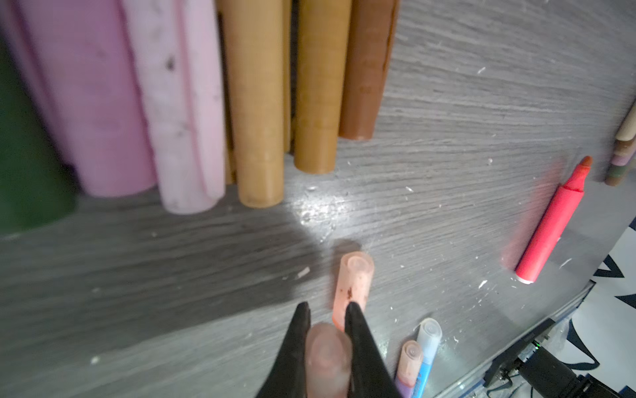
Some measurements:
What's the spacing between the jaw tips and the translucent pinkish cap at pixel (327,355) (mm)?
26 millimeters.
